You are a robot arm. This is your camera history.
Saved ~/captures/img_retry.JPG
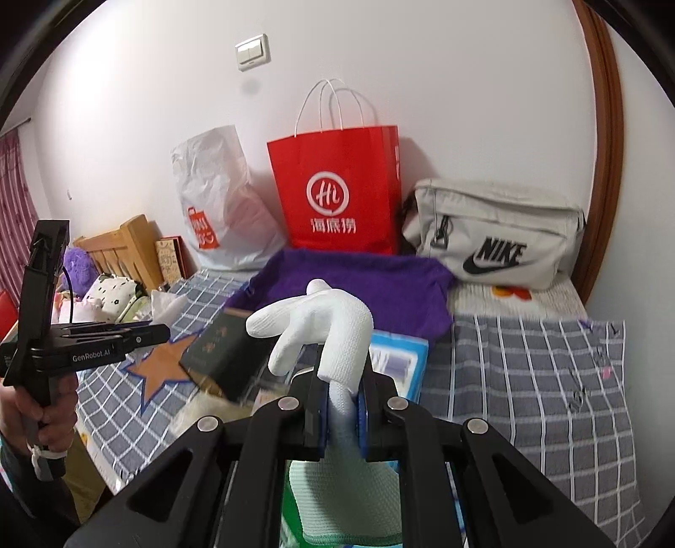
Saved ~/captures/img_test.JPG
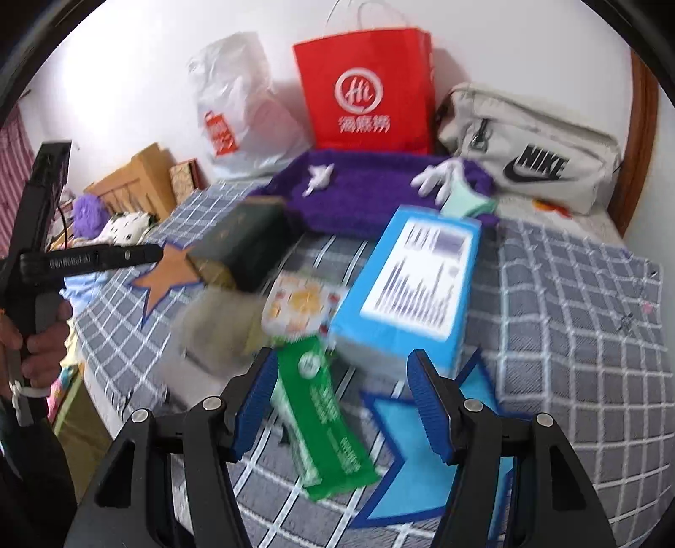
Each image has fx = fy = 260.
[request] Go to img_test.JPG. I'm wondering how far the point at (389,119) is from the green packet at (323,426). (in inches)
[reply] 17.7
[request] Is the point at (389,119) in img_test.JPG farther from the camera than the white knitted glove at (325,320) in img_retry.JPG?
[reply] Yes.
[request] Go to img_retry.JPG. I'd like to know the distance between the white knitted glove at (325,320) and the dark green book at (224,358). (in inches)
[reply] 9.1
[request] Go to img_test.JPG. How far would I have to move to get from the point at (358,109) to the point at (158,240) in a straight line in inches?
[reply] 17.7
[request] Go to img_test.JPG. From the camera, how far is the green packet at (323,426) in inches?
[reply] 6.5
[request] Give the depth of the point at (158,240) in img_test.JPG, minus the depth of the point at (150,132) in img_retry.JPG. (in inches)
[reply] -7.2
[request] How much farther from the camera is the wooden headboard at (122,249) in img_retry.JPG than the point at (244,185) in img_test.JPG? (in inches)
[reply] 15.0
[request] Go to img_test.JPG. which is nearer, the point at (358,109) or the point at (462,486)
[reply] point at (462,486)
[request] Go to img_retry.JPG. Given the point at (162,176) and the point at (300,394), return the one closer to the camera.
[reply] point at (300,394)
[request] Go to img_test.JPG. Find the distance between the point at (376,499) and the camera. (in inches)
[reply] 5.4
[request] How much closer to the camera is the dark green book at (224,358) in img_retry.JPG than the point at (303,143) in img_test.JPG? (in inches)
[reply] 7.5
